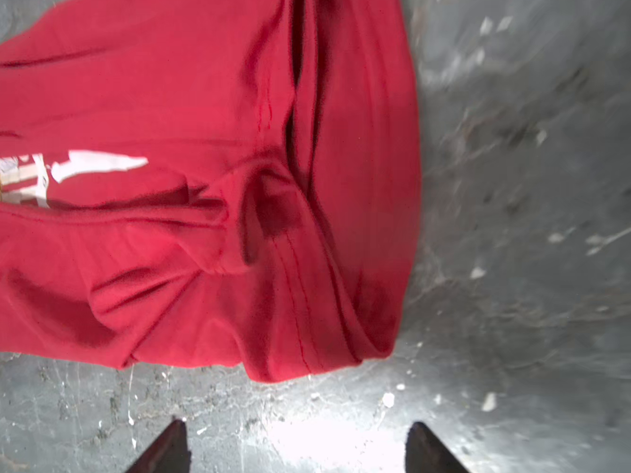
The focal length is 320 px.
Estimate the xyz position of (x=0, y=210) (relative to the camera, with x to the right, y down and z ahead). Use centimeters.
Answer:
(-21.4, -1.7, 20.5)

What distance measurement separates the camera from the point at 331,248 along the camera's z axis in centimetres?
13.2

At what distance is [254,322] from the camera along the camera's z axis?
0.135 m

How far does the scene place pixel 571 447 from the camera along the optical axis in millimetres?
111

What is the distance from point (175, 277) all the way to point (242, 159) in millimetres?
63

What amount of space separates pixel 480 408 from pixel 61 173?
0.258m

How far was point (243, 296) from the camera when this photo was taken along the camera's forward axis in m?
0.137

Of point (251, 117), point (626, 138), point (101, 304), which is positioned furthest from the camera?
point (101, 304)

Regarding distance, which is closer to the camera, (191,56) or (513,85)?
(513,85)

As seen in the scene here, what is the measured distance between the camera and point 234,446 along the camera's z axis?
0.156 meters

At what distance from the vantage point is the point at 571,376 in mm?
111

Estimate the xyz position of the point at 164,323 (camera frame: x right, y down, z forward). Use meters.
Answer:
(-0.074, 0.040, 0.150)

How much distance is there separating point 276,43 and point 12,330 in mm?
238

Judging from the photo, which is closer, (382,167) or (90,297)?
(382,167)

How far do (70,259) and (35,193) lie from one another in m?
0.070

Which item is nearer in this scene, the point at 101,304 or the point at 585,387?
the point at 585,387

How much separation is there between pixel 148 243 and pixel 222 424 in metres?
0.095

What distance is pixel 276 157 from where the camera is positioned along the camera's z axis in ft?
0.448

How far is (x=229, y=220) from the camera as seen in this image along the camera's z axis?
13.9 centimetres

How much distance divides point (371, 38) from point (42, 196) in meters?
0.225

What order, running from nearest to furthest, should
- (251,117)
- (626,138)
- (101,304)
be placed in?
(626,138), (251,117), (101,304)

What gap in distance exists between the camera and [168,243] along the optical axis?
0.497 feet

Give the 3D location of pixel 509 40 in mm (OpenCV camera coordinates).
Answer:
(69, -65, 120)
